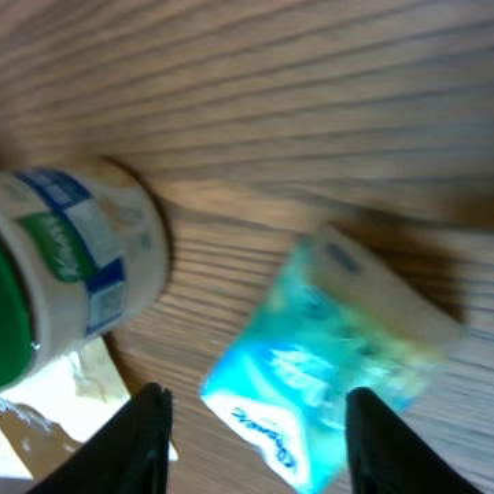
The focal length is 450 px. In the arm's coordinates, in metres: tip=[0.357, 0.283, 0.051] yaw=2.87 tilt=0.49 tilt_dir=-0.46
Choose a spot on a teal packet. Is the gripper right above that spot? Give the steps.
Teal packet: at (345, 334)
Going straight down, the gripper lands at: (313, 352)
Gap right in the picture ~ 0.007 m
Gap up in the picture ~ 0.006 m
Picture right, in the arm's axes = (cos(yaw), sin(yaw)) = (cos(2.87), sin(2.87)) = (-0.963, 0.268)
Picture up, in the arm's axes = (-sin(yaw), cos(yaw)) = (-0.268, -0.963)
Move = gap right * picture right + gap up * picture up = 0.007 * (-0.963, 0.268) + 0.006 * (-0.268, -0.963) = (-0.008, -0.004) m
Goal = tip + move = (0.357, 0.283) + (-0.008, -0.004) = (0.349, 0.279) m
Distance to move = sqrt((-0.008)**2 + (-0.004)**2) = 0.009 m
Lined up (within 0.02 m)? 0.009 < 0.02, so yes
